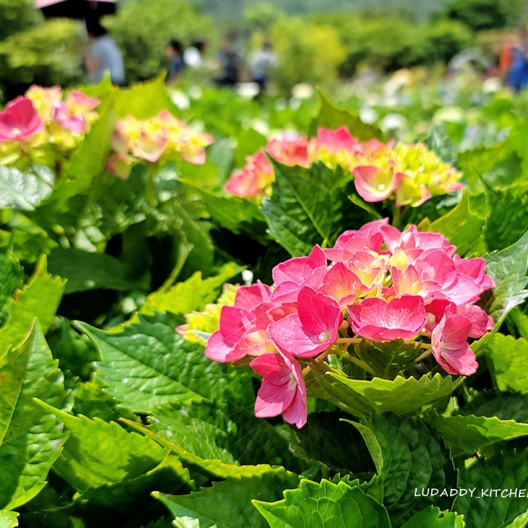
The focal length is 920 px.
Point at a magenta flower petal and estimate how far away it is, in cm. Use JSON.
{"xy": [388, 318], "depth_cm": 41.8}
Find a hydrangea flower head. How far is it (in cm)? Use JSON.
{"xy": [354, 308], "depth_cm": 41.7}
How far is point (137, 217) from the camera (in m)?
0.663
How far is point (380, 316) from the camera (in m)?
0.418
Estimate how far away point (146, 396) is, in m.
0.485
